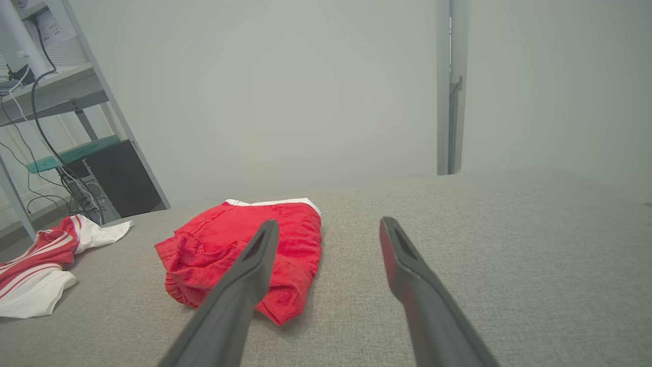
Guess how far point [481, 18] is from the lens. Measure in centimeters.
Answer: 55.0 centimeters
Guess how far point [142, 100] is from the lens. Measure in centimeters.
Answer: 75.4 centimeters
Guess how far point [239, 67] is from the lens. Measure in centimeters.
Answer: 67.3 centimeters
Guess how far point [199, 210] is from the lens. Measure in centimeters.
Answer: 52.1 centimeters
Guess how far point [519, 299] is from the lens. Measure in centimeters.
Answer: 20.5 centimeters
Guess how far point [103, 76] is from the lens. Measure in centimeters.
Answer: 73.2 centimeters
